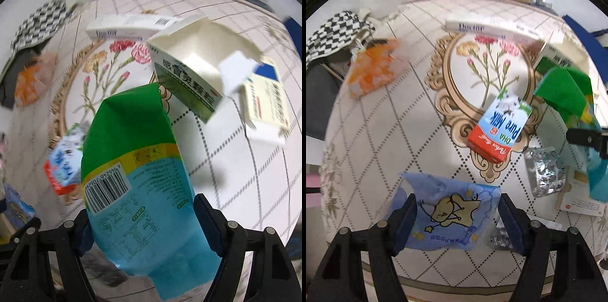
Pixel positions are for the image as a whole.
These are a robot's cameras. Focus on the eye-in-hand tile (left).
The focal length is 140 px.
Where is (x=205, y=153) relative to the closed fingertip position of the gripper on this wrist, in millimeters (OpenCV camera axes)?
(69, -40, 45)

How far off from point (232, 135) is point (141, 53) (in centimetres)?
19.9

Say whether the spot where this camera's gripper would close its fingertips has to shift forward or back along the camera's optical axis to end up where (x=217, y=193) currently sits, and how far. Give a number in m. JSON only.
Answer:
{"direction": "forward", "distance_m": 0.037}

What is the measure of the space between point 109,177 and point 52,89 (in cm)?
29.2

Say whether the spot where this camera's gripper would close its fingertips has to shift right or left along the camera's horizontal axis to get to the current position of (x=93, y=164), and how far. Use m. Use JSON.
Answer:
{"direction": "left", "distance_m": 0.036}

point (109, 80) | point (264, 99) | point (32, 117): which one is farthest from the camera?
point (32, 117)

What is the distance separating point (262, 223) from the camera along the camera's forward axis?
5.74 inches

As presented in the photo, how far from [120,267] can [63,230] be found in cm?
5.0

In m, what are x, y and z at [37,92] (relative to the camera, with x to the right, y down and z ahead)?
(-0.274, -0.147, 0.246)

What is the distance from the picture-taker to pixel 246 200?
15.6 centimetres

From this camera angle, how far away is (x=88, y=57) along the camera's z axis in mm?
232

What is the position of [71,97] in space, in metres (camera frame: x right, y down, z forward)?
(-0.150, -0.102, 0.228)

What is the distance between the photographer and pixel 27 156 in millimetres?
242

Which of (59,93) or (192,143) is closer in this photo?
(192,143)

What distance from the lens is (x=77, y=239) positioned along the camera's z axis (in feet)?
0.198

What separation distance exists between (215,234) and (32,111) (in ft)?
1.338

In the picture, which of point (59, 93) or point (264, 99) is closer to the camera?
point (264, 99)

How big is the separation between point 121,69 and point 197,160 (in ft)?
0.619

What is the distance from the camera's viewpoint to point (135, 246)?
3.20 inches

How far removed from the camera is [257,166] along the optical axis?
0.158 m

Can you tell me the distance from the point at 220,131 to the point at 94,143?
0.154 metres

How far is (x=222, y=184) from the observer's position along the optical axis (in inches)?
6.47

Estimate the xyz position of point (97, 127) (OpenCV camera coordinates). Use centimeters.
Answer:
(-3.5, -1.5, 9.0)

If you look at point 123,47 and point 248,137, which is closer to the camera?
point 248,137

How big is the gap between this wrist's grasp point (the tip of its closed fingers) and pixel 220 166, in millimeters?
101

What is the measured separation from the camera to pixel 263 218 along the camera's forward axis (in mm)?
147

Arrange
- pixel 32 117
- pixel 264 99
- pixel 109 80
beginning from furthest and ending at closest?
pixel 32 117
pixel 109 80
pixel 264 99
